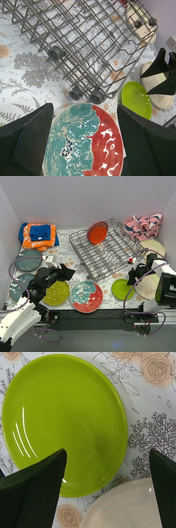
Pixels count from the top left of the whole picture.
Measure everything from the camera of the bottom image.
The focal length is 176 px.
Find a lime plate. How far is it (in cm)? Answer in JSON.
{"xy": [64, 423], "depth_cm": 19.7}
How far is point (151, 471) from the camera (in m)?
0.143
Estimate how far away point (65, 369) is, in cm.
17.5
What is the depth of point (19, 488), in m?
0.073
